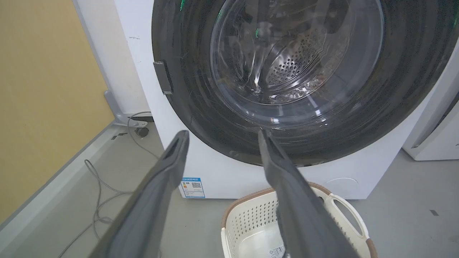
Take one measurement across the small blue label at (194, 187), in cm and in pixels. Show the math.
Real span ≈ 6.9 cm
Endpoints: (181, 187), (202, 187)
Apparent span = 202 − 181 = 21 px
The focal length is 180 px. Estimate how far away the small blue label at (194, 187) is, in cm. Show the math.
Distance = focal length × real span / apparent span = 180 × 6.9 / 21 = 59.1 cm
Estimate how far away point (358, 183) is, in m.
0.500
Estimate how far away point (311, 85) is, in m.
0.386
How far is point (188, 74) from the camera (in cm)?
33.5
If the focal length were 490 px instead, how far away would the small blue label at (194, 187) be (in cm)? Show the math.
Distance = focal length × real span / apparent span = 490 × 6.9 / 21 = 161.0 cm
